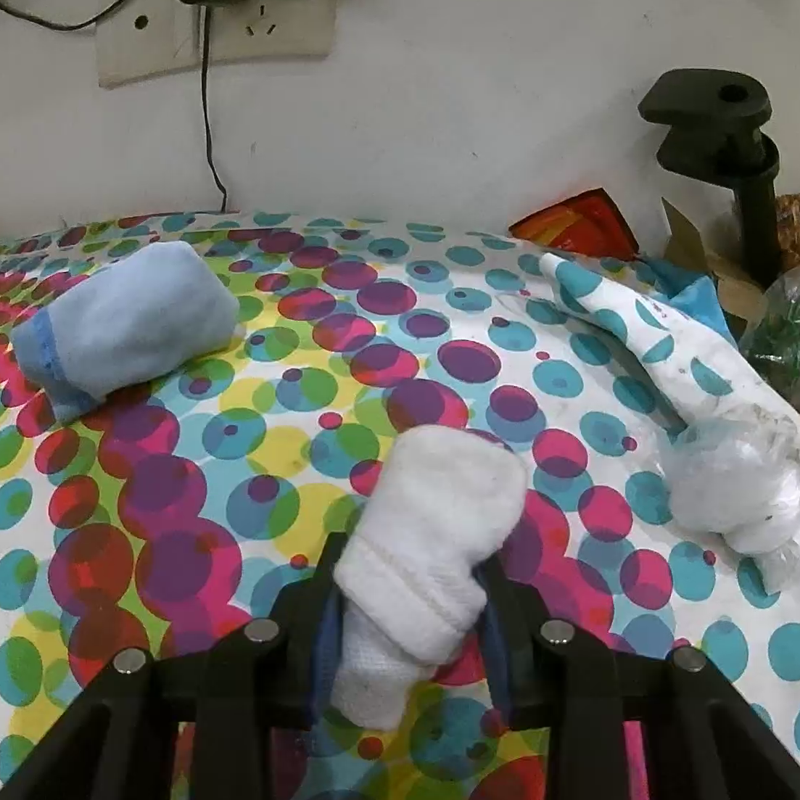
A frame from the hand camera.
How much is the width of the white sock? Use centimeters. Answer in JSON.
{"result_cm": 3.3}
